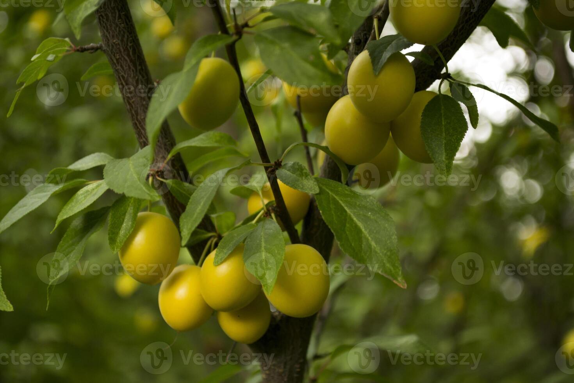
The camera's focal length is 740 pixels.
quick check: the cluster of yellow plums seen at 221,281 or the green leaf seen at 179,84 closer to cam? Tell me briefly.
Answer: Looks like the green leaf.
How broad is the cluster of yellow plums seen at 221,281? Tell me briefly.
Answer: It measures about 3.9 inches.
